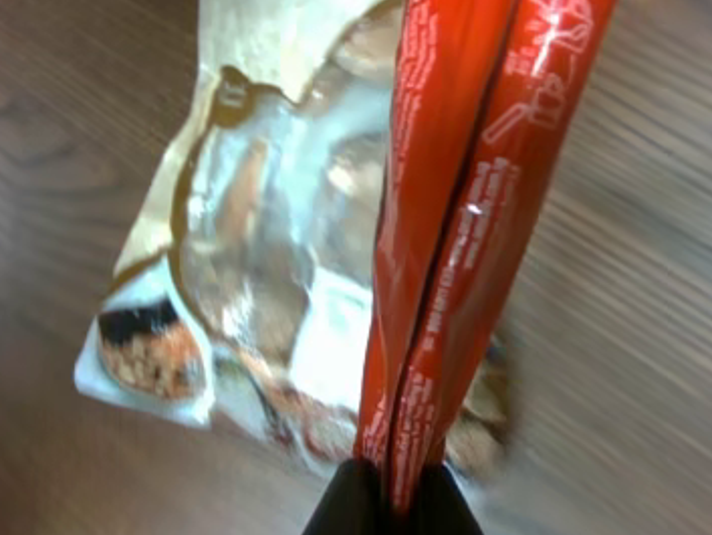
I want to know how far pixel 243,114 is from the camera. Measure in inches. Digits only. 9.3
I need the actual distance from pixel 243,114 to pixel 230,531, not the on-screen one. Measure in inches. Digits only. 6.4
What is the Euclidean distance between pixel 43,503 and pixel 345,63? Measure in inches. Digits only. 9.2
